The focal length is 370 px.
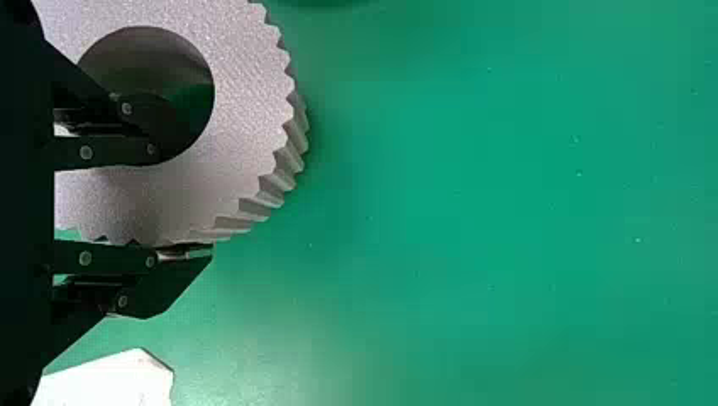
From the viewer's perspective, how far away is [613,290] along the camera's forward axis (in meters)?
0.239

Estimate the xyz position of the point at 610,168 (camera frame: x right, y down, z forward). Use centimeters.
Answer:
(16.6, -2.5, 24.1)

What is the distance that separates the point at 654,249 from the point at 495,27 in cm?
18.1

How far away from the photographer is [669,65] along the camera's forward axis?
241 millimetres

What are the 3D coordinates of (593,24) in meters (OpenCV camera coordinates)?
(0.154, -0.121, 0.240)

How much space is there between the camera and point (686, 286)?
24.1 cm

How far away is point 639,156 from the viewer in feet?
0.792

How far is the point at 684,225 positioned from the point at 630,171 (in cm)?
5.2

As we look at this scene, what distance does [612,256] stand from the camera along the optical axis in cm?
23.9

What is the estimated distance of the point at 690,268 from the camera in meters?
0.241

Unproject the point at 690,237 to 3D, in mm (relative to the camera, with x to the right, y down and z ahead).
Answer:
(220, 21, 242)

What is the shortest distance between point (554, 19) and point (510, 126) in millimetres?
78

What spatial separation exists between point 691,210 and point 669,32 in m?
0.120

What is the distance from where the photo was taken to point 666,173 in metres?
0.242

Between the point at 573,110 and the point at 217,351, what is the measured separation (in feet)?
0.912

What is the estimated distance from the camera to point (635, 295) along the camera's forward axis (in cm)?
23.9

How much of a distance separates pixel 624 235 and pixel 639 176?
41 mm

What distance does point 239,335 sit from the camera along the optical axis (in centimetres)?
23.0
